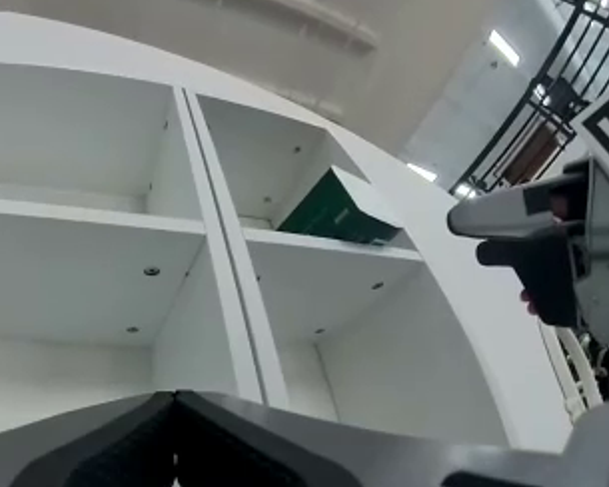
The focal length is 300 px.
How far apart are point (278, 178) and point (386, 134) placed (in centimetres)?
544.0

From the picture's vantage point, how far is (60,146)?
1.226 feet

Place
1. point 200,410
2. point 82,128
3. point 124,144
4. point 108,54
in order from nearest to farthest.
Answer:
point 200,410, point 82,128, point 124,144, point 108,54

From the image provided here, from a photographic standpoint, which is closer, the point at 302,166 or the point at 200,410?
the point at 200,410

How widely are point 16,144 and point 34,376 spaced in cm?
38.5

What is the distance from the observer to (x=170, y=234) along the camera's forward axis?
0.710 feet

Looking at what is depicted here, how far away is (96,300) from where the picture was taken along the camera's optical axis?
244mm

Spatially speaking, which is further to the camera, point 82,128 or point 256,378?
point 82,128

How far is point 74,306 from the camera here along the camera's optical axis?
0.786 feet

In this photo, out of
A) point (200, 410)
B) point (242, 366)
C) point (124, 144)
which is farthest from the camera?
point (124, 144)

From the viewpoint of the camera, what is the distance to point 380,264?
37.1 centimetres

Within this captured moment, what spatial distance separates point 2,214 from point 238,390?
0.658 ft

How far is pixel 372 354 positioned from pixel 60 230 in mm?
422

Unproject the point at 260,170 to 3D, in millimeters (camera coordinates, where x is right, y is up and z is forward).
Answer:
(-79, 141, 581)

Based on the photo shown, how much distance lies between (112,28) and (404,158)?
5.214 meters

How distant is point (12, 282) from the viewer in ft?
0.594

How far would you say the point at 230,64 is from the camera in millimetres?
4268

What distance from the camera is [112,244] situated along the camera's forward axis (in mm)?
200

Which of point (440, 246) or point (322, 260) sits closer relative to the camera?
point (322, 260)

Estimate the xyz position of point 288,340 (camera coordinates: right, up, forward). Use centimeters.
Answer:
(-1.9, -15.2, 47.7)

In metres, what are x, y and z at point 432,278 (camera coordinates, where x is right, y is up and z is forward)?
(0.157, -0.041, 0.392)

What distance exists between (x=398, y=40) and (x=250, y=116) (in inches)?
212.79

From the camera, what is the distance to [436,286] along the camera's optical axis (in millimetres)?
386
